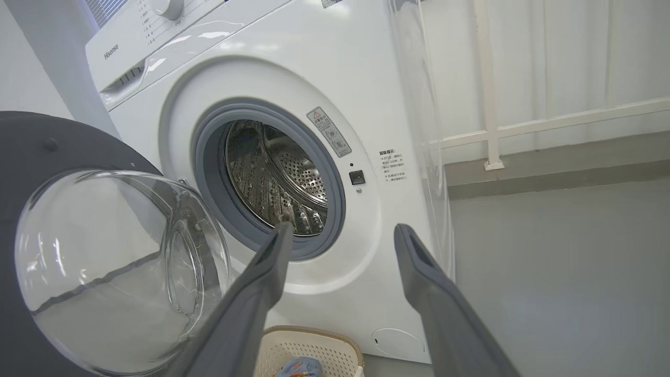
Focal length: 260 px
Query: Going by depth from the camera, is pixel (115, 145) the nearer one relative to pixel (99, 193)?
Result: no
Query: I want to know how far pixel (599, 320) is from the camera. (in cm)
Result: In this image, the depth of pixel (599, 320) is roughly 50.4cm.
Query: How far is pixel (310, 21) from where the picture was taken in cm?
Result: The estimated depth of pixel (310, 21) from the camera is 30.8cm.
Query: the depth at pixel (302, 317) in cm?
Result: Pixel (302, 317) is at a depth of 60.6cm.
Query: Next, the distance between pixel (310, 21) and pixel (302, 317). (in cm)
Result: From pixel (310, 21) to pixel (302, 317) it is 58.6cm.
Query: Is the distance from the camera to pixel (471, 201) greater than the distance to pixel (321, 301)?
Result: yes
